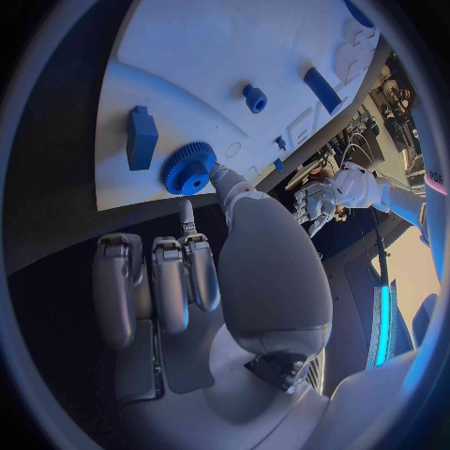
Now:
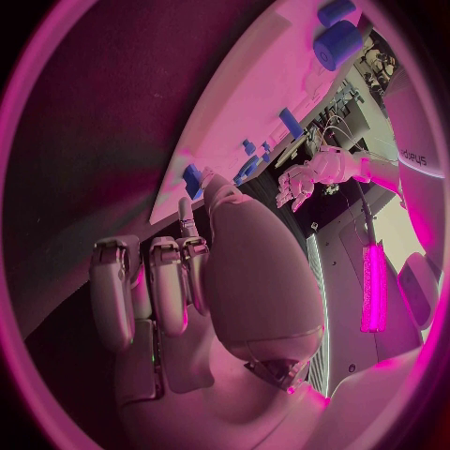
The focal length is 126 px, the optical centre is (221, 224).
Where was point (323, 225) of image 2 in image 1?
[329, 256]
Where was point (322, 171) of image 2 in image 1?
[347, 190]
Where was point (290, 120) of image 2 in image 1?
[321, 83]
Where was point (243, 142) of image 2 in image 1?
[246, 95]
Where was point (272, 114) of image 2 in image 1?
[295, 66]
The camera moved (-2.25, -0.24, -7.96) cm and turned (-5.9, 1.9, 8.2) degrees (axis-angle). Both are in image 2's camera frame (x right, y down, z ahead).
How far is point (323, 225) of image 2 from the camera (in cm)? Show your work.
Same point in image 1: (329, 256)
Lens distortion: too large to triangulate
Depth by eye ≈ 243.3 cm
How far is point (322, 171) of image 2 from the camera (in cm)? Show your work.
Same point in image 1: (347, 190)
Lens distortion: too large to triangulate
Depth by eye ≈ 29.7 cm
